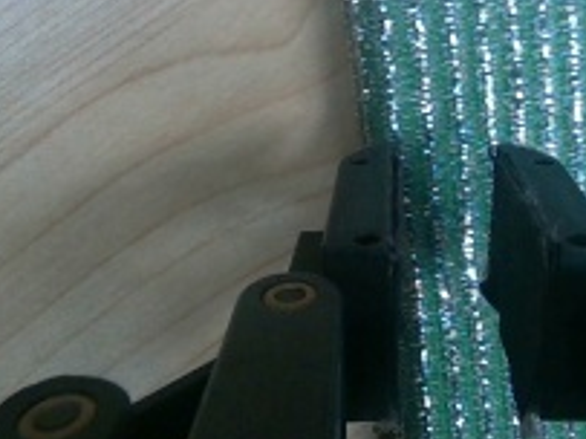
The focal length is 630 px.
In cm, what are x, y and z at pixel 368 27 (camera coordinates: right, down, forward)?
(1.3, -3.2, 10.3)

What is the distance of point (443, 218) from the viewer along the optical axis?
109 mm

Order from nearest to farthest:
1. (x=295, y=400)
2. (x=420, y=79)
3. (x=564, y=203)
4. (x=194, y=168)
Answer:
(x=295, y=400), (x=564, y=203), (x=420, y=79), (x=194, y=168)

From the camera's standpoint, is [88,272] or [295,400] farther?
[88,272]

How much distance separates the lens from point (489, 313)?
0.11 m

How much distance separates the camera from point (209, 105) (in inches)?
4.83

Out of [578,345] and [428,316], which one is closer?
[578,345]

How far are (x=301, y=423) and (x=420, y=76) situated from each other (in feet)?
0.22

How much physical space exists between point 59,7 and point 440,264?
0.270 ft

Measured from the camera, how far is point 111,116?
0.12 m

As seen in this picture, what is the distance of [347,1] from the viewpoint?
0.11 metres

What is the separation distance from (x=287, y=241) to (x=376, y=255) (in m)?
0.06

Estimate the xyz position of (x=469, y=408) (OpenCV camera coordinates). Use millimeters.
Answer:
(33, 35, 114)

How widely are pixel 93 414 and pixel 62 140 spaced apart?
0.232 ft

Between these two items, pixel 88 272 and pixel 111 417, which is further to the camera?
pixel 88 272

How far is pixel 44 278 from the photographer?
4.94 inches

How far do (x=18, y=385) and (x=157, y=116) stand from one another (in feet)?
0.19

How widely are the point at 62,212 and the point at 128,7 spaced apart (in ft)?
0.13

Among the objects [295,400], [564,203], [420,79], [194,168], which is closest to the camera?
[295,400]

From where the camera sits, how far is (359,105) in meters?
0.12

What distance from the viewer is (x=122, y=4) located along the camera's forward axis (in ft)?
0.39

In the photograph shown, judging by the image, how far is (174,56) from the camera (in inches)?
4.74

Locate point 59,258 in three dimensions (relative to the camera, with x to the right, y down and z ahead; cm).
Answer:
(-4.3, 0.7, 12.5)
